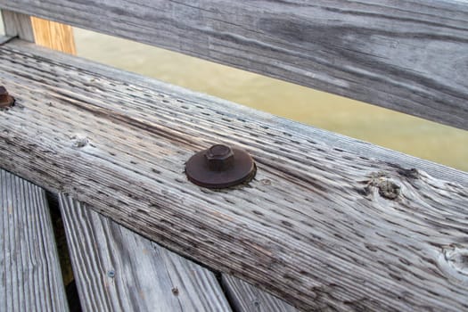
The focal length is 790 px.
Q: Do you know how wide the bolt head at (219, 158) is? Tell me briefly.
A: About 2.8 cm, judging by the image.
Q: What is the longest measurement of the rusted metal hardware at (220, 167)? Tell me briefly.
A: Looks like 7.0 cm.
Q: Guess how far the knot in wood at (384, 185) is from the lens. Tell me briefly.
A: 78.4 cm, roughly.
Q: Estimate the true distance between the knot in wood at (384, 185) and the bolt head at (219, 158). Tell me briefly.
A: Roughly 16.7 cm in a straight line.
